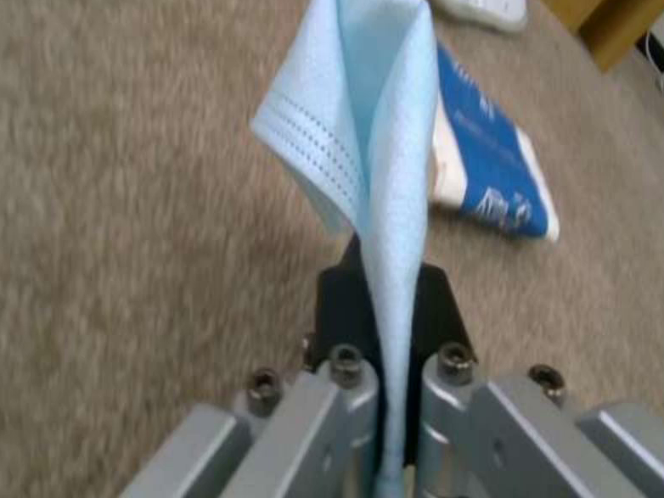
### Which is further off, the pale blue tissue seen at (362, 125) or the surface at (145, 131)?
the surface at (145, 131)

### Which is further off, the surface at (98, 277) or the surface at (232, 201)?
the surface at (232, 201)

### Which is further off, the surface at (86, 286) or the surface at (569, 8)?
the surface at (569, 8)

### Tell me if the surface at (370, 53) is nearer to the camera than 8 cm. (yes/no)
no

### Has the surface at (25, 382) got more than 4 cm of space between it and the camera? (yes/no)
yes

